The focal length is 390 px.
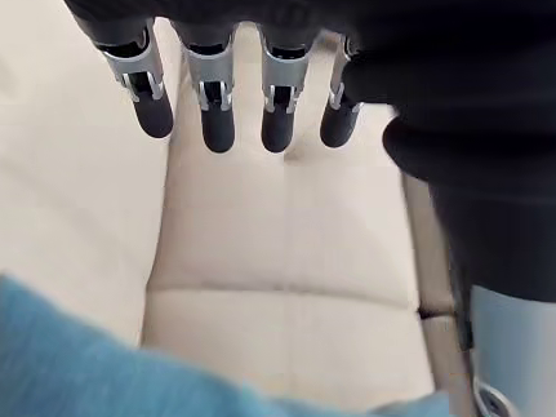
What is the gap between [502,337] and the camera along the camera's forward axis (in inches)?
2.52

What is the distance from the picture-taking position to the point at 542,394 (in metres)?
0.066

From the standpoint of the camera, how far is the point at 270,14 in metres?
0.079

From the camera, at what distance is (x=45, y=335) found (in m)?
0.227

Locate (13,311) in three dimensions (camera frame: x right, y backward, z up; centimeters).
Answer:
(-15.0, -23.0, -5.8)

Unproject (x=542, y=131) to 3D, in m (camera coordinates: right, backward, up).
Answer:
(0.032, -0.046, 0.009)

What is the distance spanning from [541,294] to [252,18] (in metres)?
0.074

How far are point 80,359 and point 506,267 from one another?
230mm

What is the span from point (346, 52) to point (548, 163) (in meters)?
0.112

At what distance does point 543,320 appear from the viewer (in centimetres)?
5.8

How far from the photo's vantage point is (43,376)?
213mm

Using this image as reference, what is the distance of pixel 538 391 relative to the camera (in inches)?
2.59

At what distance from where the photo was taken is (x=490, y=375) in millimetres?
70

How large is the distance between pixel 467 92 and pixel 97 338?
9.75 inches

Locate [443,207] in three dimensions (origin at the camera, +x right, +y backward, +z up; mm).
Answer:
(26, -60, 0)

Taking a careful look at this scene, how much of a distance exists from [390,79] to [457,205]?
21 mm

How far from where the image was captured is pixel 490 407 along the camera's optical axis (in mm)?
73
